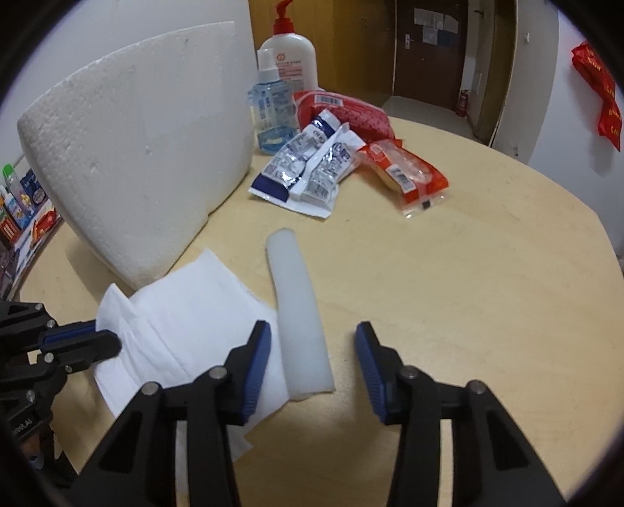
**Range to pixel 344,410? Use cm. Format: JSON**
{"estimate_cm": 10.5}

**the depth at the blue sanitizer bottle located at 271,113? Use cm. Format: JSON**
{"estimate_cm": 22.5}

**Is pixel 357,174 more remote from the camera than pixel 109,222? Format: JSON**
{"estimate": true}

**Which one is closer to the lens, pixel 151,413 or the white foam stick located at 296,308, in this image? Format: JSON**
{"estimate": "pixel 151,413"}

**What distance is there between the blue sanitizer bottle located at 271,113 and pixel 151,413? Use cm. Format: JSON**
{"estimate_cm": 27.7}

**Of pixel 201,381 and pixel 294,61, is the latter farther from the camera? Format: JSON**
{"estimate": true}

**How far is it from pixel 201,381 over to the white foam stick located at 296,308? Use cm. Format: JSON**
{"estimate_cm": 7.4}

